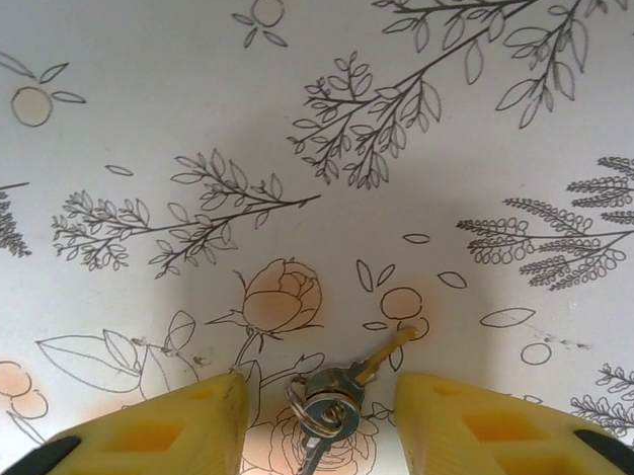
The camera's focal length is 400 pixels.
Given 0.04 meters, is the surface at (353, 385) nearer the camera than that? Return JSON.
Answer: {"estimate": false}
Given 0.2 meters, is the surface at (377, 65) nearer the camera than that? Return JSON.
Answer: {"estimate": true}
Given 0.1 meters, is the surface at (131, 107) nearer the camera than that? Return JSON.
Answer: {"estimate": true}
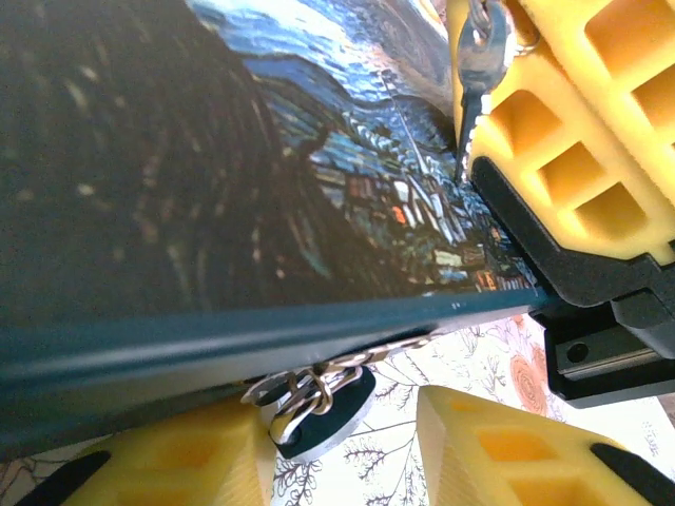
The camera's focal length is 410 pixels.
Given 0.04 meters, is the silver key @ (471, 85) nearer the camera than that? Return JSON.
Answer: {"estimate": false}
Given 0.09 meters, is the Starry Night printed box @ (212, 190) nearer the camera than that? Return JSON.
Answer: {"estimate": true}
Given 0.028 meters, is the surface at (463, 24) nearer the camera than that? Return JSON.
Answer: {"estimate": false}
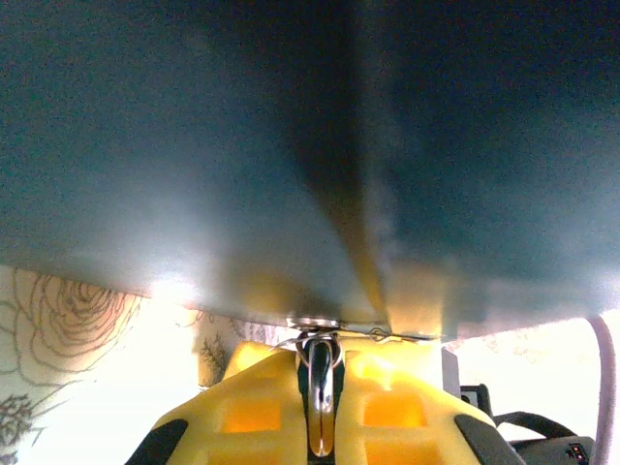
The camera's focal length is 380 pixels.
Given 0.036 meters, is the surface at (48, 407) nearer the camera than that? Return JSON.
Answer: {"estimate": false}
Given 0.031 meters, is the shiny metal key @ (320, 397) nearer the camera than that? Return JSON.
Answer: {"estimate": false}
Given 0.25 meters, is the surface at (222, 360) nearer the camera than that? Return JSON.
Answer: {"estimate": true}
